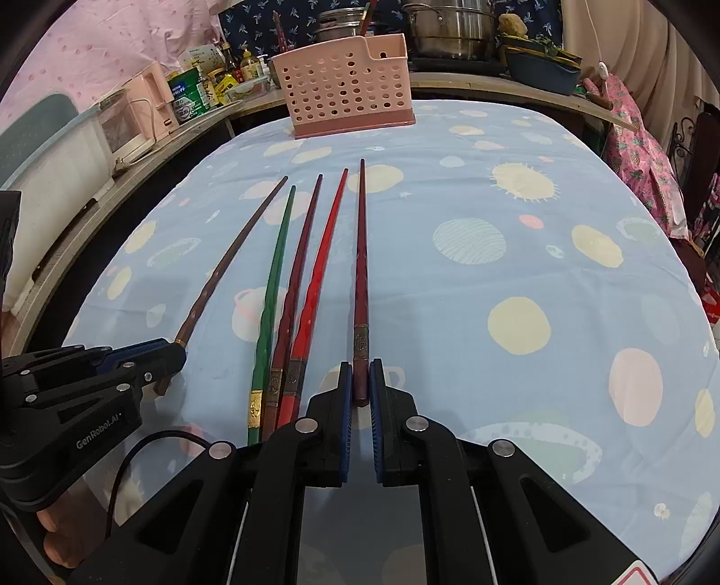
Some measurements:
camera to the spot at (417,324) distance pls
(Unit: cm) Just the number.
14.1

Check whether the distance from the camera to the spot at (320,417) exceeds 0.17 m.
Nope.

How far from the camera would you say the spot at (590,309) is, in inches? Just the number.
4.8

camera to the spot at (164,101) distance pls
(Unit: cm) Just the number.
46.4

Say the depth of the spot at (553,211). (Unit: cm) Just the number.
17.7

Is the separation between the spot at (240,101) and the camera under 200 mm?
Nope.

